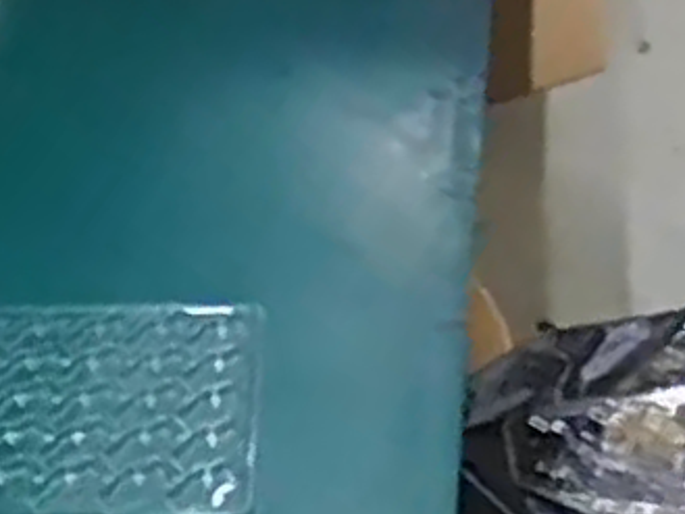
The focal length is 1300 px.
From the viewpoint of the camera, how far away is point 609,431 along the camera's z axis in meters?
0.70

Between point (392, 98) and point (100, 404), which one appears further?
point (392, 98)

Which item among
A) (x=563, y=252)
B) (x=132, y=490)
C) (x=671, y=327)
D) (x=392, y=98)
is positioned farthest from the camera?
(x=563, y=252)

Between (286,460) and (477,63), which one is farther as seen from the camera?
(477,63)

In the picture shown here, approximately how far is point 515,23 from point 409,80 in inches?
43.41

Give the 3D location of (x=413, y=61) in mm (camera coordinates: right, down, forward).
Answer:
(48, -133, 893)

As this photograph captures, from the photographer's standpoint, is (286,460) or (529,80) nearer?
(286,460)

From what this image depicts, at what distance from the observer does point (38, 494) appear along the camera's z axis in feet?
1.89

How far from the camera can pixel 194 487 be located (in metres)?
0.58

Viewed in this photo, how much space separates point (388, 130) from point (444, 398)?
0.26 meters

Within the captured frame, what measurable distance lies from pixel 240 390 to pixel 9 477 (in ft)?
0.39

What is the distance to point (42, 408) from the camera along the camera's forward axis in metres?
0.62

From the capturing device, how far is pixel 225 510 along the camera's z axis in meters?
0.57

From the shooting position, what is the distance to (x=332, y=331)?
2.235ft

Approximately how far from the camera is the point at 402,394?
0.64 metres

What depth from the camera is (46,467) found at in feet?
1.93

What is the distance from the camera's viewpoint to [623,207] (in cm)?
189.5

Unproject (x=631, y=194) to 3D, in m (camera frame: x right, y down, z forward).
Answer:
(0.415, -0.089, 1.896)

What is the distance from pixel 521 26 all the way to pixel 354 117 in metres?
1.14

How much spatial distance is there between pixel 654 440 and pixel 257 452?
0.23m

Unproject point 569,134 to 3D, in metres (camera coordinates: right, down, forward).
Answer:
(0.313, -0.170, 1.824)

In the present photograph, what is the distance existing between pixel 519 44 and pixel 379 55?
1090 millimetres

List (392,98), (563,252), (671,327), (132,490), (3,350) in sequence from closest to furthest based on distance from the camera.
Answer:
(132,490)
(3,350)
(671,327)
(392,98)
(563,252)
